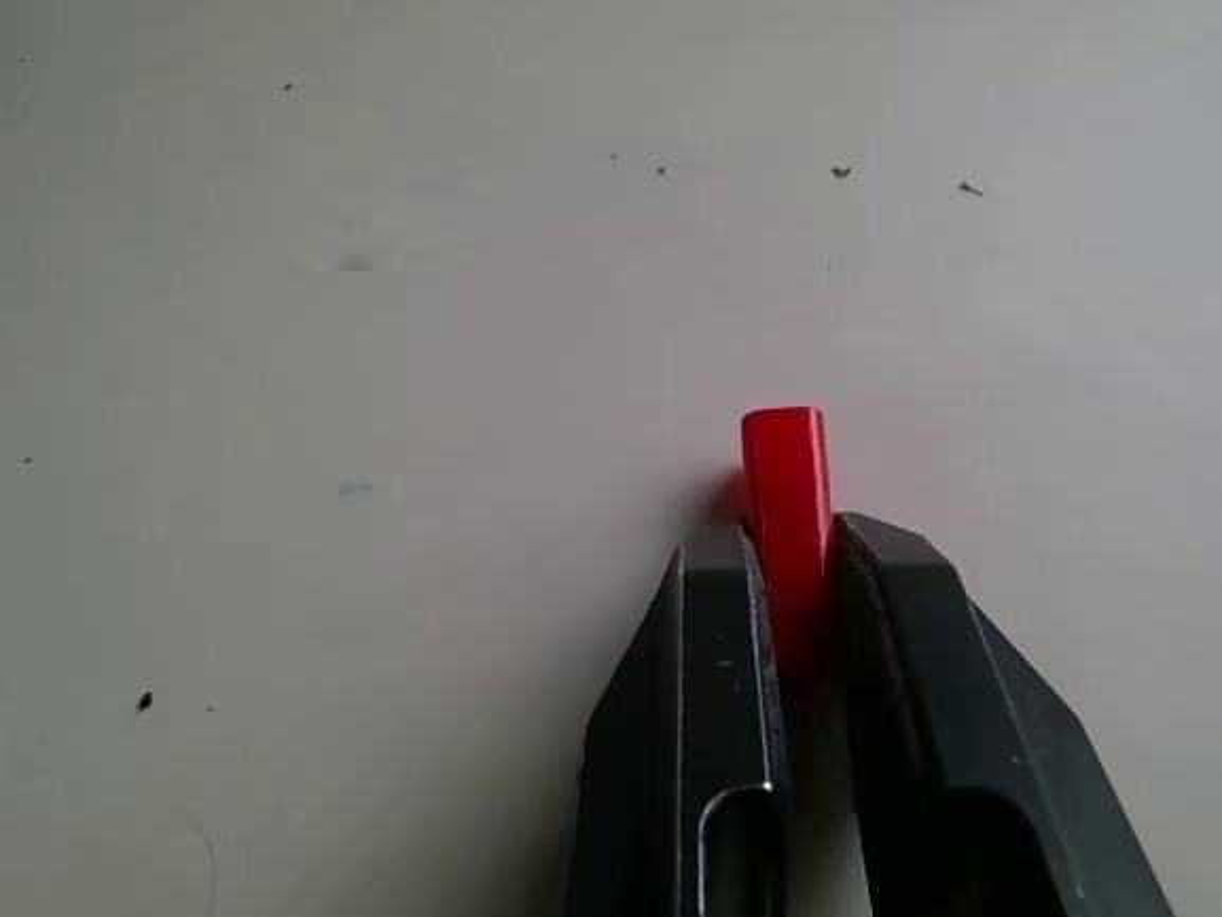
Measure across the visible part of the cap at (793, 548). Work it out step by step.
Physical size: about 3.2 cm
Edge pixels: (780, 407), (806, 673)
Apparent size = sqrt((806 - 780)^2 + (673 - 407)^2) = 267 px
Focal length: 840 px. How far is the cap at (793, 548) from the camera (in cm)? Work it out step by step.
Distance from the camera = focal length * physical size / apparent size = 840 * 3.2 / 267 = 10.1 cm
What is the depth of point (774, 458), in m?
0.10
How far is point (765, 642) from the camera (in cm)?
7.1
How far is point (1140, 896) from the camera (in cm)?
5.6
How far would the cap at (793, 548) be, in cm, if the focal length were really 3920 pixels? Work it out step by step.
Distance from the camera = focal length * physical size / apparent size = 3920 * 3.2 / 267 = 47.0 cm
